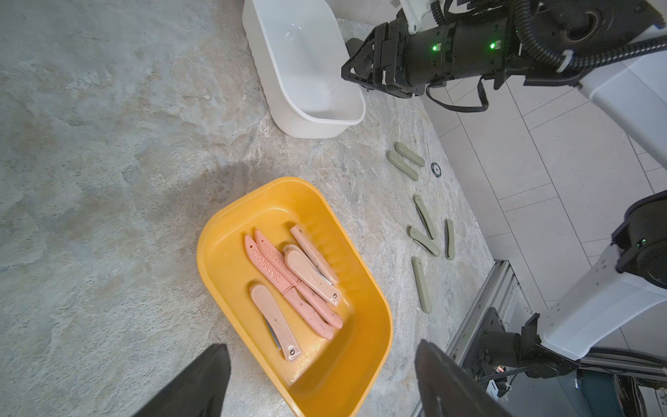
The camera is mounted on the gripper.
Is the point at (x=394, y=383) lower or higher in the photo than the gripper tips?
lower

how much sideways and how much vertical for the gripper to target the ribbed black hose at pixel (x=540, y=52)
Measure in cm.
19.0 cm to the right, 11.5 cm up

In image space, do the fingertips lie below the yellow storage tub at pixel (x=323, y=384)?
no

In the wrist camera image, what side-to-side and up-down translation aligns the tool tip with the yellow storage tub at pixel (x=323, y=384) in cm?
0.4 cm to the left, 21.1 cm down

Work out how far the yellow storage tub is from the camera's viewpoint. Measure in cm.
28.3 cm

